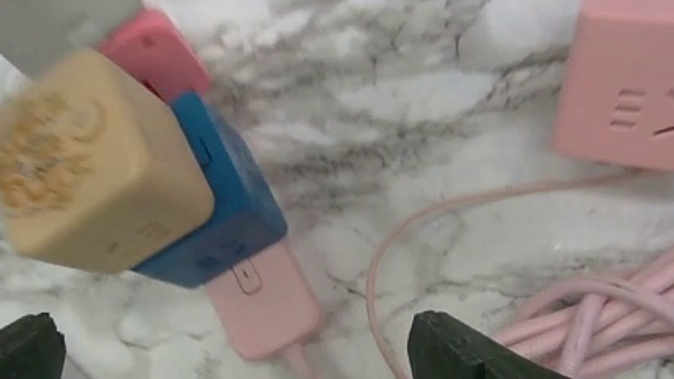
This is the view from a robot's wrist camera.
Operator: Does the pink cube socket at pixel (660, 89) appear to the left or to the right of the beige square plug at pixel (95, 176) in the frame?
A. left
B. right
Robot: B
Operator: Picture the gripper moving 3 inches forward the way it points: would its fingertips end up past the pink cube socket at pixel (660, 89)?
A. No
B. Yes
Robot: A
Operator: To get the pink cube socket at pixel (660, 89) onto the beige square plug at pixel (95, 176), is the required image direction down or up?
A. up
B. down
Robot: B
